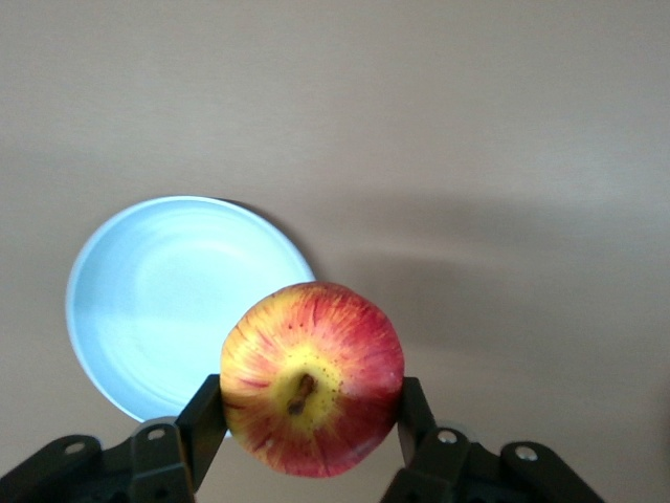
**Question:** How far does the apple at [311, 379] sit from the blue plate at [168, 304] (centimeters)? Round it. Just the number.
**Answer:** 24

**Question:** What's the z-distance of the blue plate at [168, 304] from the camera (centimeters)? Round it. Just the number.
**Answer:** 33

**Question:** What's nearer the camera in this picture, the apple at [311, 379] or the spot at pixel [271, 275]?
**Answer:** apple at [311, 379]

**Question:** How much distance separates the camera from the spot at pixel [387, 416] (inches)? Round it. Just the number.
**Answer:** 5

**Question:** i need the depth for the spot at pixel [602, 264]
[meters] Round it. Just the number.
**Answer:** 0.33

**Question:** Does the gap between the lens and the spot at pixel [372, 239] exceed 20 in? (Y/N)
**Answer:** N

